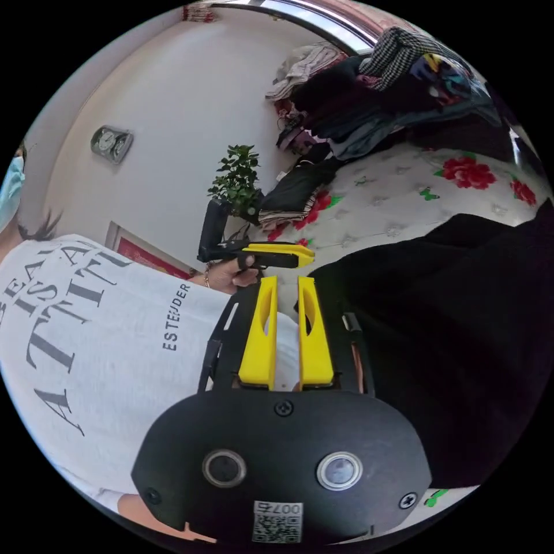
**When you look at this picture and think about how far things are from the camera, which would you say is nearer, the point at (247, 395) or the point at (289, 164)? Answer in a sentence.**
For the point at (247, 395) versus the point at (289, 164), closer to the camera is the point at (247, 395).

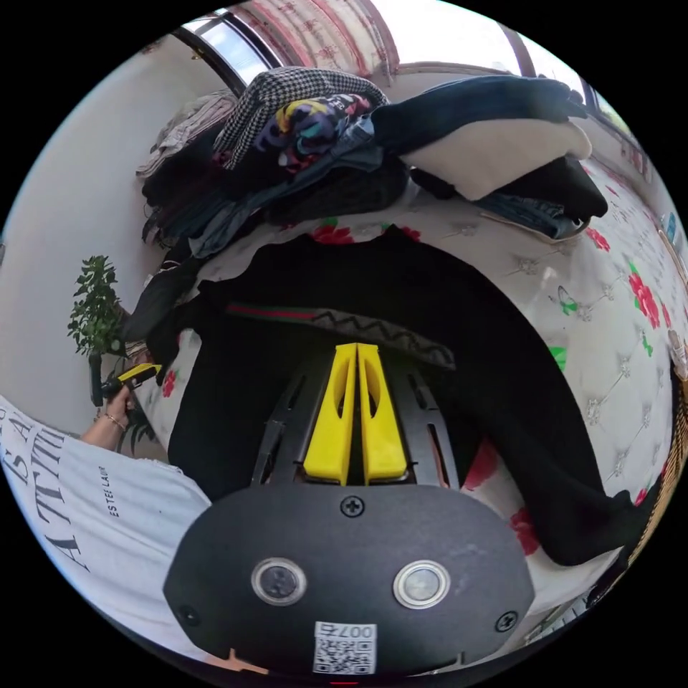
**When you look at this picture and think about how far things are from the camera, which would you say is nearer, the point at (493, 484) or the point at (238, 348)? Answer in a sentence.**
For the point at (493, 484) versus the point at (238, 348), closer to the camera is the point at (493, 484).

